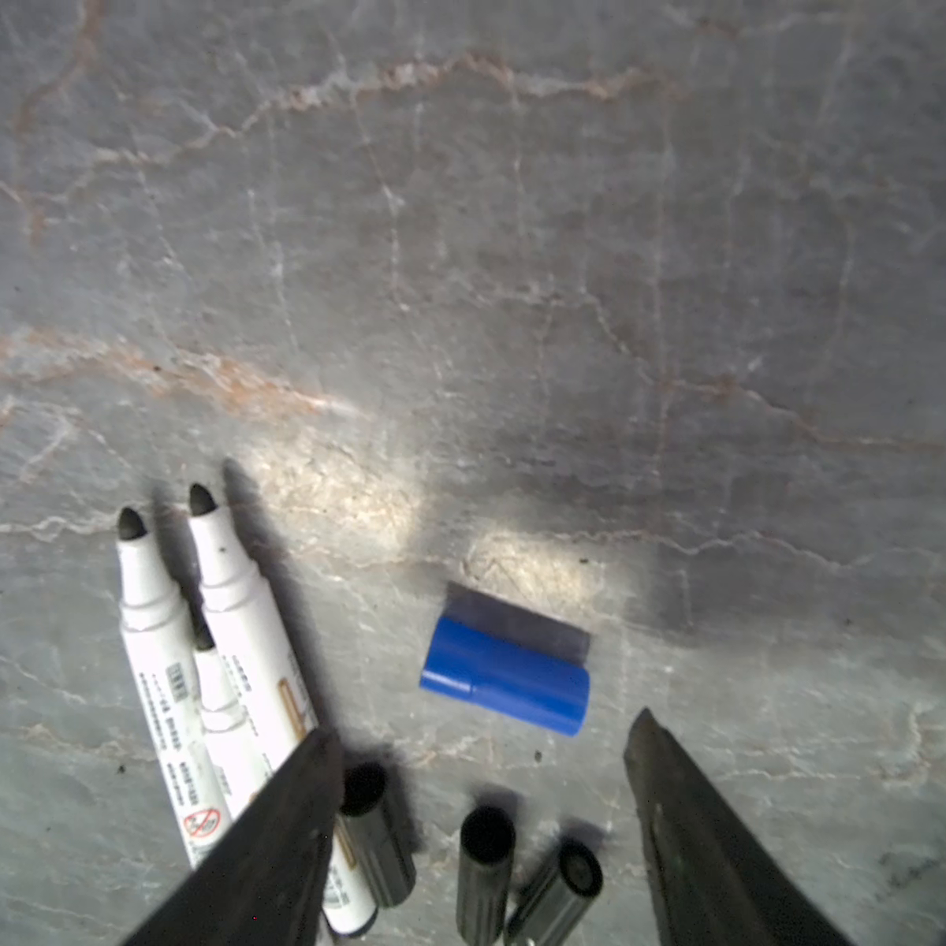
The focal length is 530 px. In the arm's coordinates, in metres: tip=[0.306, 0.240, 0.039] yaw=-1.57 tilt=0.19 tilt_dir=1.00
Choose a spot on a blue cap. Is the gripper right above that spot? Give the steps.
Blue cap: at (486, 672)
Where the gripper would land: (494, 683)
Error right in the image: about -0.002 m
Error up in the image: about 0.001 m
Image right, in the arm's axes = (cos(yaw), sin(yaw)) = (cos(-1.57), sin(-1.57)) = (0.001, -1.000)
Image up, in the arm's axes = (-sin(yaw), cos(yaw)) = (1.000, 0.001)
Move = error right * image right + error up * image up = -0.002 * (0.001, -1.000) + 0.001 * (1.000, 0.001) = (0.001, 0.002) m
Goal = tip + move = (0.306, 0.240) + (0.001, 0.002) = (0.307, 0.242) m
Distance to move = sqrt(0.001^2 + 0.002^2) = 0.002 m
Lined up (within 0.02 m)? 0.002 < 0.02, so yes
